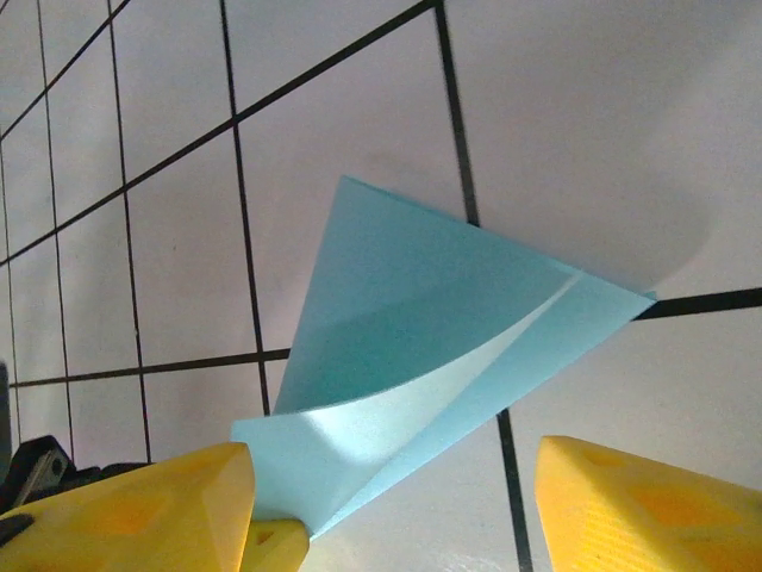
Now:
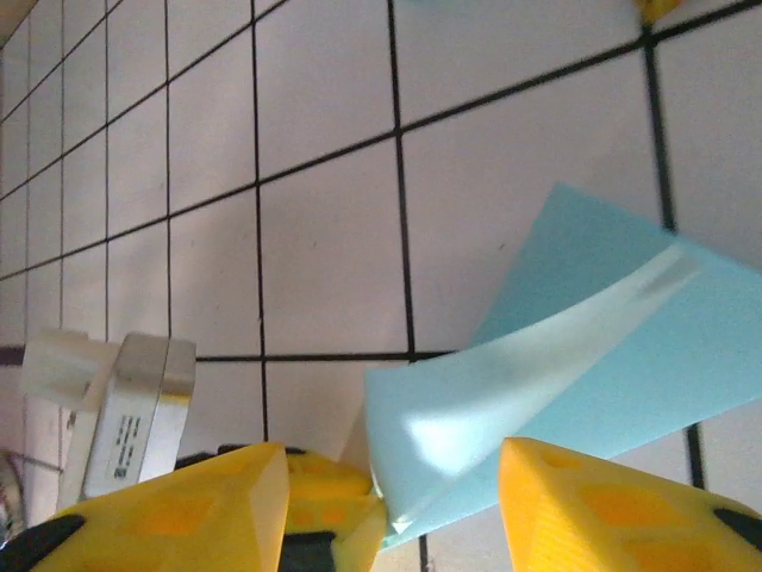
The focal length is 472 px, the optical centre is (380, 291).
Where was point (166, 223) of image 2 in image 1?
[54, 237]
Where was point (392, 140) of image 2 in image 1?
[230, 128]
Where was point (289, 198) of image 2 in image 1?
[151, 200]
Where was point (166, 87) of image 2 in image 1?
[45, 96]
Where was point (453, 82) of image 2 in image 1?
[277, 62]
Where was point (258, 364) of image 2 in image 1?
[138, 376]
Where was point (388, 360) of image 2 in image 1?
[242, 364]
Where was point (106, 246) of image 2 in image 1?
[8, 266]
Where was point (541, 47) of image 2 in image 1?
[348, 14]
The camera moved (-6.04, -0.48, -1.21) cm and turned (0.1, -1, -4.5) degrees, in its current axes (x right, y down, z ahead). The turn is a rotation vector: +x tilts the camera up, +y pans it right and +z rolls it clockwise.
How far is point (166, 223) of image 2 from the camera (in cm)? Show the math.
Same point in image 1: (54, 237)
Lens distortion: small
Corrected for the turn = (54, 237) rotated by (-0.1, 1, 4.5) degrees = (71, 214)
Shift in x = 71 - 166 = -95 px
Pixels from centre = 71 - 380 = -309 px
Depth = (focal length × move right - pixels from centre × move ahead) / shift = (472 × (-6.04) - (-309) × (-1.21)) / (-95) = (-2850.88 - 373.89) / (-95) = -3224.77 / (-95) = 33.9 cm
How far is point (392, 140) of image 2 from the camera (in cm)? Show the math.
Same point in image 1: (230, 128)
Lens distortion: small
Corrected for the turn = (230, 128) rotated by (-0.1, 1, 4.5) degrees = (252, 119)
Shift in x = 252 - 392 = -140 px
Pixels from centre = 252 - 380 = -128 px
Depth = (focal length × move right - pixels from centre × move ahead) / shift = (472 × (-6.04) - (-128) × (-1.21)) / (-140) = (-2850.88 - 154.88) / (-140) = -3005.76 / (-140) = 21.5 cm
